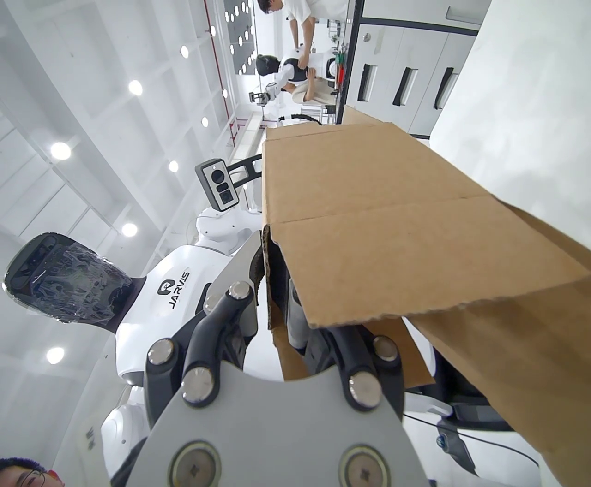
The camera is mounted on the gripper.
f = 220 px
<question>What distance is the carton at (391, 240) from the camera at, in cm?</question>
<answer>Approx. 9.4cm.</answer>
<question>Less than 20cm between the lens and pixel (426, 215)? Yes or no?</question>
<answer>Yes.</answer>
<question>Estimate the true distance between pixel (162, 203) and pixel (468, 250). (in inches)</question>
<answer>Approx. 216.6in.</answer>
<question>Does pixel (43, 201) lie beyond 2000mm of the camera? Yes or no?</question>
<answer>Yes.</answer>
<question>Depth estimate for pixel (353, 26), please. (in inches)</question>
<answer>Approx. 25.4in.</answer>
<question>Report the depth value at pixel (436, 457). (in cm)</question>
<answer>Approx. 127.4cm.</answer>
